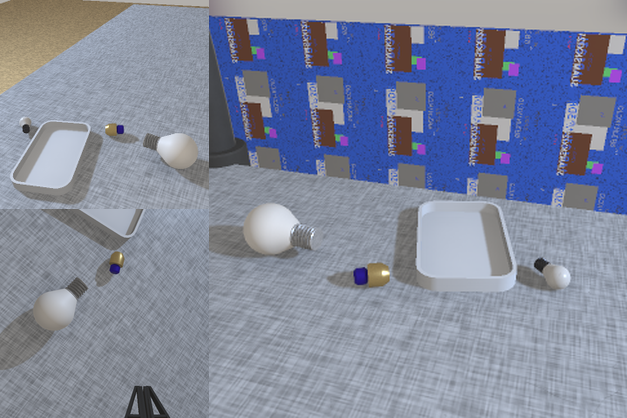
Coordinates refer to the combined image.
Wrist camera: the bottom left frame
What's the range from the camera to the plug at (116,262)?
Close to 0.346m.

I want to know how far the bulb at (58,305) is from the camera.
Estimated at 0.285m.

Estimate the real-world distance between the bulb at (58,305) and the plug at (116,262).
About 0.126m, straight-line.

distance from camera to the point at (165,281)?
Maybe 0.402m.

